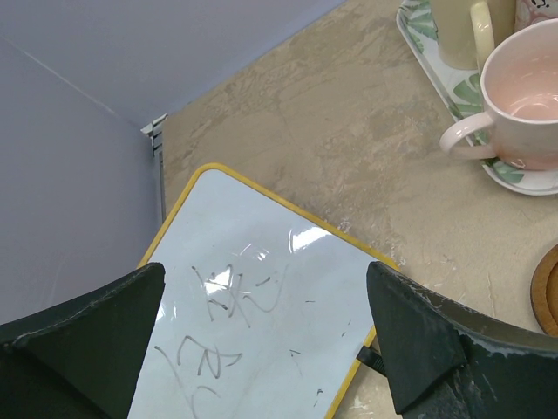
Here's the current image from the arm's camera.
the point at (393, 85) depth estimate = 408 millimetres
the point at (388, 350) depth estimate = 118 millimetres
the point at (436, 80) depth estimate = 370 millimetres
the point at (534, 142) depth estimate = 256 millimetres
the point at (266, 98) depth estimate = 509 millimetres
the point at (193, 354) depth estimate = 292 millimetres
